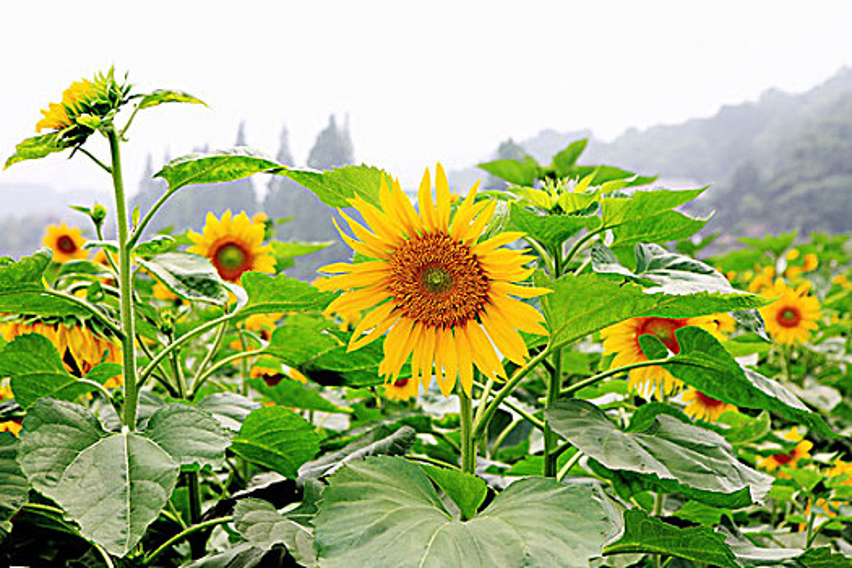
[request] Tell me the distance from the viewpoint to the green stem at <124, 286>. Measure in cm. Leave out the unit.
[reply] 72.7
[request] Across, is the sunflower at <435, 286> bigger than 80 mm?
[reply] yes
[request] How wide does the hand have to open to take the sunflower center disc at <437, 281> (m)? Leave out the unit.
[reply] 0.081
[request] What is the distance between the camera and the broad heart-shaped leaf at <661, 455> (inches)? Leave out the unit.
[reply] 25.8
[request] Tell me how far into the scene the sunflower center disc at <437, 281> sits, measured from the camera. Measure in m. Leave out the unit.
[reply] 0.658
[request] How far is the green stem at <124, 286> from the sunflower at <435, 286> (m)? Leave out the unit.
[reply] 0.273
